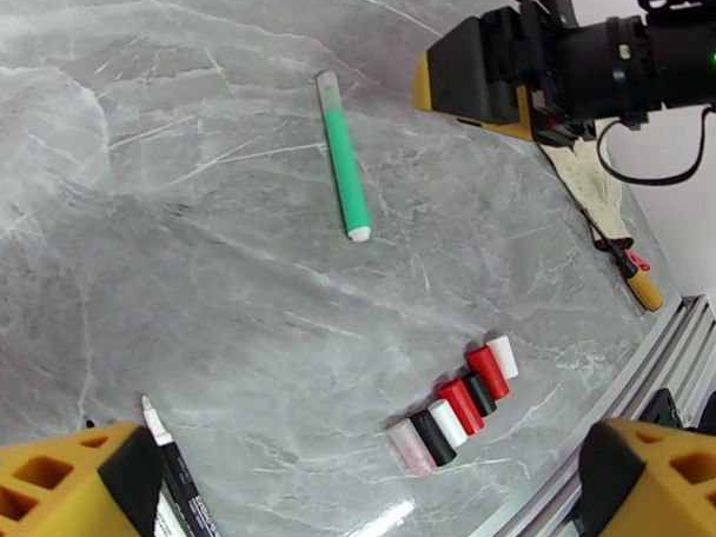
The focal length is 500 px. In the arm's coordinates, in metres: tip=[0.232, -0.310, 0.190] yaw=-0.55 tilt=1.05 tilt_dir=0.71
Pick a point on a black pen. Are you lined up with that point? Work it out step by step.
Black pen: pixel (178, 478)
Spot straight below the gripper: (214, 449)
Gap right in the picture ≈ -0.020 m
Gap up in the picture ≈ -0.018 m
Picture right, in the arm's axes = (cos(yaw), sin(yaw)) = (cos(-0.55), sin(-0.55)) = (0.853, -0.523)
Picture up, in the arm's axes = (-sin(yaw), cos(yaw)) = (0.523, 0.853)
Move = gap right · picture right + gap up · picture up = -0.020 · (0.853, -0.523) + (-0.018) · (0.523, 0.853) = (-0.026, -0.005) m
Goal = tip + move = (0.232, -0.310) + (-0.026, -0.005) = (0.206, -0.315) m
Length of the move = √((-0.026)² + (-0.005)²) = 0.026 m
Lined up (within 0.02 m)? 0.026 ≥ 0.02, so no
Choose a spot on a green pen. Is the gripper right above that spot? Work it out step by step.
Green pen: pixel (332, 105)
Spot straight below the gripper: (214, 449)
Gap right in the picture ≈ 0.055 m
Gap up in the picture ≈ 0.239 m
Picture right, in the arm's axes = (cos(yaw), sin(yaw)) = (cos(-0.55), sin(-0.55)) = (0.853, -0.523)
Picture up, in the arm's axes = (-sin(yaw), cos(yaw)) = (0.523, 0.853)
Move = gap right · picture right + gap up · picture up = 0.055 · (0.853, -0.523) + 0.239 · (0.523, 0.853) = (0.172, 0.175) m
Goal = tip + move = (0.232, -0.310) + (0.172, 0.175) = (0.404, -0.135) m
Length of the move = √(0.172² + 0.175²) = 0.245 m
Lined up (within 0.02 m)? 0.245 ≥ 0.02, so no
